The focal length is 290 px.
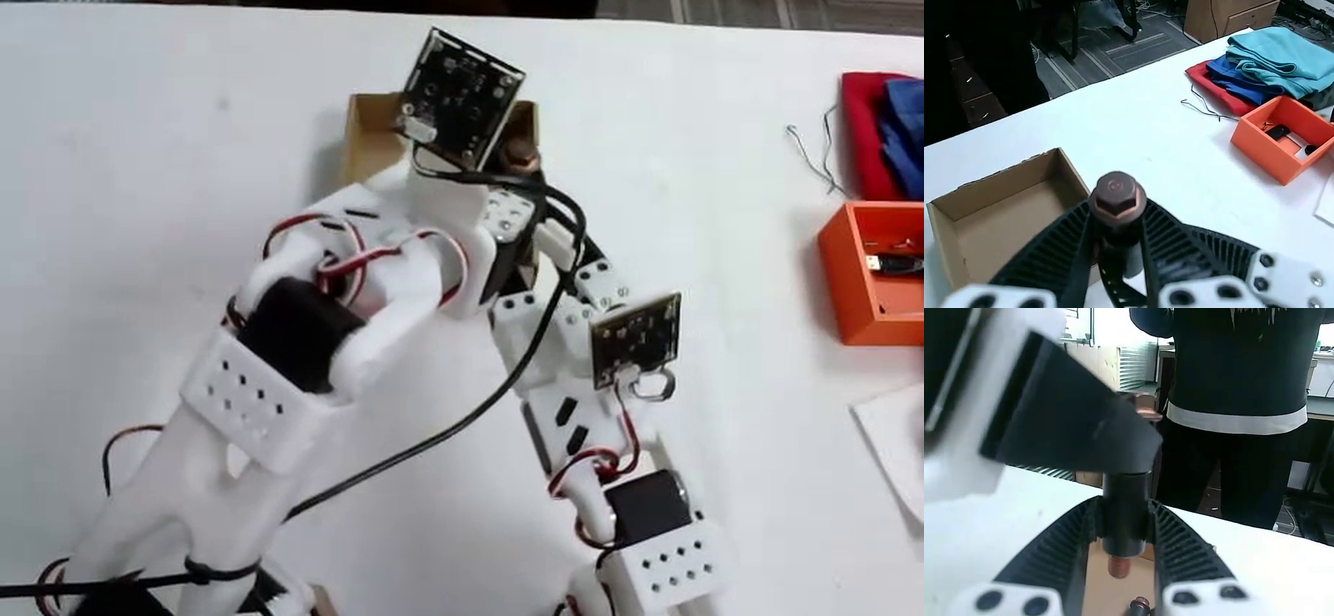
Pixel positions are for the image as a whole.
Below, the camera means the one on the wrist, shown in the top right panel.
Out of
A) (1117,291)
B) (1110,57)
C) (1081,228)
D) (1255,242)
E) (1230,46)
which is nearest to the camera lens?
(1081,228)

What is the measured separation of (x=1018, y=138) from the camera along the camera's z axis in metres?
0.472

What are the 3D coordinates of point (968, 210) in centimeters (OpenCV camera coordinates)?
(-20.6, 7.3, 37.4)

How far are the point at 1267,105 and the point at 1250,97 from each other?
39 millimetres

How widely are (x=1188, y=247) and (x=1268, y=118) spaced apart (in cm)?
45.4

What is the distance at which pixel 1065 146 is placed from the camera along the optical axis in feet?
1.492

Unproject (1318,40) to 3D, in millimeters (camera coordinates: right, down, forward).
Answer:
(1504, -893, 2303)

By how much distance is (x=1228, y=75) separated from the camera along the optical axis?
517mm

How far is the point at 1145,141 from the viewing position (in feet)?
1.525

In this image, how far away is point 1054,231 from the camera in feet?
0.337

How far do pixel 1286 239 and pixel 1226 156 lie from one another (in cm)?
14.1

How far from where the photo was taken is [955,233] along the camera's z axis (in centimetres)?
35.5

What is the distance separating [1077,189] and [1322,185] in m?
0.339

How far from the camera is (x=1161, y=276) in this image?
0.080 m

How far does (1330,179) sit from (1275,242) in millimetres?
143

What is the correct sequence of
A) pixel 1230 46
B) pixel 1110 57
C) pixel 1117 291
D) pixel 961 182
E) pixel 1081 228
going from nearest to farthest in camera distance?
pixel 1081 228 < pixel 1117 291 < pixel 961 182 < pixel 1230 46 < pixel 1110 57

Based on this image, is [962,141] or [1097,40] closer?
[962,141]

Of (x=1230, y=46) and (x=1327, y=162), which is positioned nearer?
(x=1327, y=162)

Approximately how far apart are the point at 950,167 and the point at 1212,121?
1.378ft

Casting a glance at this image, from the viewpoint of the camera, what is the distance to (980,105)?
1.370m

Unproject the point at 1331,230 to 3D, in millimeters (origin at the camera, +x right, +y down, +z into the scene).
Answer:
(252, 95, 362)

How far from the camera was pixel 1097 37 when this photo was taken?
2.206 meters
